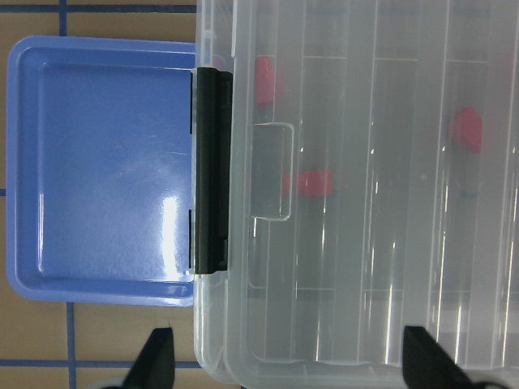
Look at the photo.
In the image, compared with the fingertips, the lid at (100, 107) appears higher.
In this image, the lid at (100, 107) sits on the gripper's left.
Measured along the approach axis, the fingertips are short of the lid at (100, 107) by 34.7cm.
